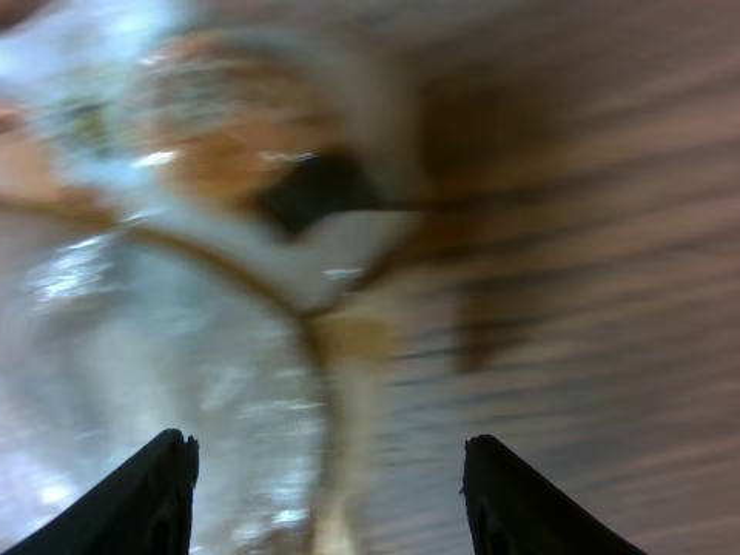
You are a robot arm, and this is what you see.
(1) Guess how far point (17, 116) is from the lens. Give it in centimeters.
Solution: 11.0 cm from the camera.
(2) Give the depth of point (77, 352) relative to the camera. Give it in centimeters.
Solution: It's roughly 12.9 cm from the lens.
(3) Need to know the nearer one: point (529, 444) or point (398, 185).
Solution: The nearer one is point (398, 185).
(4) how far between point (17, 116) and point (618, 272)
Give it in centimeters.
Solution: My estimate is 13.6 cm.
